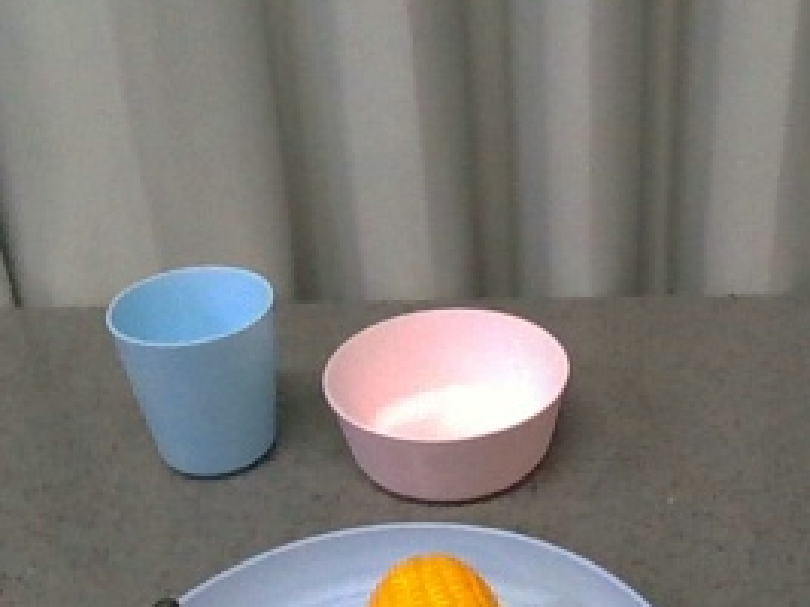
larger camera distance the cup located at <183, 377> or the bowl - the bowl
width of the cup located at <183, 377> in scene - 6.7 centimeters
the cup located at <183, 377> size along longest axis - 10.4 centimeters
